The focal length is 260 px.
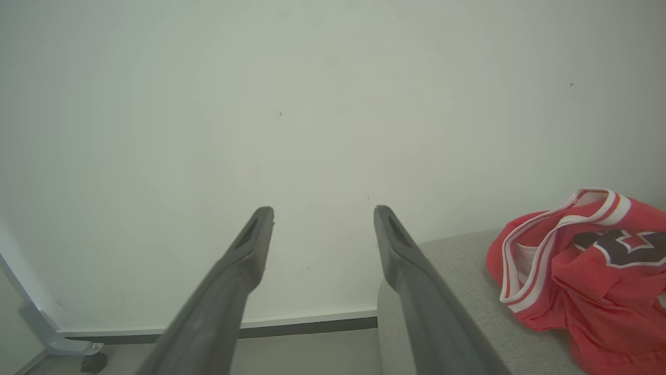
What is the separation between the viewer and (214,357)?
0.06 m

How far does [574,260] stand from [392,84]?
1.304ft

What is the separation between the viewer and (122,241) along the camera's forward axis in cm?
66.3

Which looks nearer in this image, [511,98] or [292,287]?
[511,98]

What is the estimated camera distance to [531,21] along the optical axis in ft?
1.36

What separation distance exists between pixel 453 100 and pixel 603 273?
385mm

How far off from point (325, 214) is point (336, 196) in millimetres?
52

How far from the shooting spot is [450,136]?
1.629 feet

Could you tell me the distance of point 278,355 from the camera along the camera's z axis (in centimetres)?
68.5

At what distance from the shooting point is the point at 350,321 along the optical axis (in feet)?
2.24

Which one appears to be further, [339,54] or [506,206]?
[506,206]

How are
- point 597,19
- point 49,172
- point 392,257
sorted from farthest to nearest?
point 49,172, point 597,19, point 392,257

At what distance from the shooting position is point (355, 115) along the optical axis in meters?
0.50

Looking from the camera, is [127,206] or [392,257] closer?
[392,257]

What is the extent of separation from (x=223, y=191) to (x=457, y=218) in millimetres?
529

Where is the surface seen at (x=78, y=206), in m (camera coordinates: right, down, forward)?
(-0.655, -0.003, 0.633)

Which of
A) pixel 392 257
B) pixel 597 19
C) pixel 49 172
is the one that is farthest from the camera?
pixel 49 172

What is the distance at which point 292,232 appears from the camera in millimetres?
607

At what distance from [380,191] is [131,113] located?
563 mm

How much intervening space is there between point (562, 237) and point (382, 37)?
0.42m

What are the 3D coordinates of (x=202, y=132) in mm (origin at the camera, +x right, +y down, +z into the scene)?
(-279, -162, 540)

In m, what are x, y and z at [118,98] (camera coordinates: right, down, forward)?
(-0.457, -0.233, 0.526)

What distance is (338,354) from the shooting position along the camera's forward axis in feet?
2.15
